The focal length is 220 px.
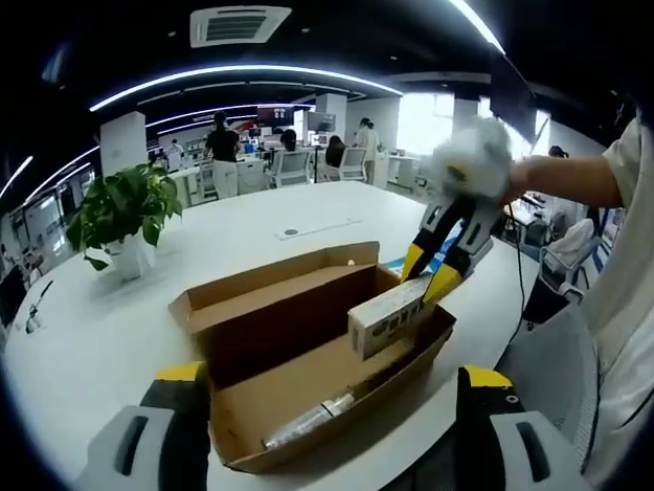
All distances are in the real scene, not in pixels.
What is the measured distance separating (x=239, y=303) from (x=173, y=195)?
401 millimetres

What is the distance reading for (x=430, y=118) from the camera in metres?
3.992

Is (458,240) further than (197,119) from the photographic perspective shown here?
No

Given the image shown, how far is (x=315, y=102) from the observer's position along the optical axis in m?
5.363

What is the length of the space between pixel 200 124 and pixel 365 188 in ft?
20.875

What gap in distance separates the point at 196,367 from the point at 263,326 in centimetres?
17.6

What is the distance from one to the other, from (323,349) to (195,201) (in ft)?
11.167

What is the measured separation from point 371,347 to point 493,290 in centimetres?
41.5

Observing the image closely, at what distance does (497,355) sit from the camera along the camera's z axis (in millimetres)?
254

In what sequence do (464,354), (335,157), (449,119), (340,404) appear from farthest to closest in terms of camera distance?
(449,119) → (335,157) → (464,354) → (340,404)

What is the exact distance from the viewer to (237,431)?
171 mm

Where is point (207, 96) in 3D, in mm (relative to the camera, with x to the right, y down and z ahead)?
(-3029, -3854, 4052)

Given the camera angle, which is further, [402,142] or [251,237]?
[402,142]

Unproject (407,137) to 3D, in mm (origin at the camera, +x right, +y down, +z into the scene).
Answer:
(1876, -2612, 4570)

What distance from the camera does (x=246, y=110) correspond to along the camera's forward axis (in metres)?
5.218

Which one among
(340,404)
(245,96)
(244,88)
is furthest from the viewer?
(245,96)

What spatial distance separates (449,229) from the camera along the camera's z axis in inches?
9.22

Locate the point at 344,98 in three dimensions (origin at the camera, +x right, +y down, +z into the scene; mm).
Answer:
(451, -4134, 5190)

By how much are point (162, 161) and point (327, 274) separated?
225.81 inches

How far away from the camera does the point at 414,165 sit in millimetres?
4202

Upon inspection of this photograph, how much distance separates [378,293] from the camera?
34.1 centimetres

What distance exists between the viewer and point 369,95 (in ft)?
16.357

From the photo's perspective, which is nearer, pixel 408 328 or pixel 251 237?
pixel 408 328
